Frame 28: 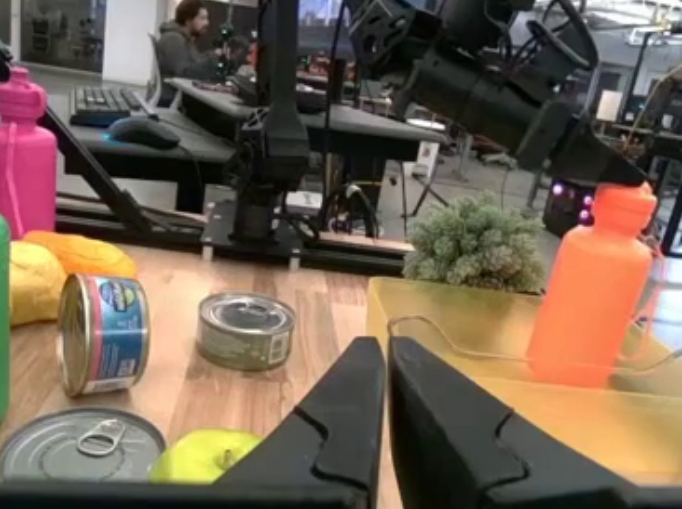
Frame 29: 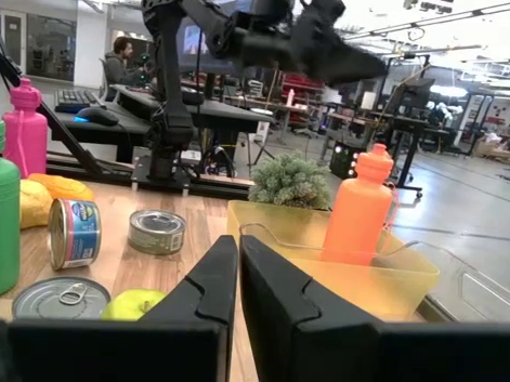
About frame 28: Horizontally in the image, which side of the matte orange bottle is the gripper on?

left

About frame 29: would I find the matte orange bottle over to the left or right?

right

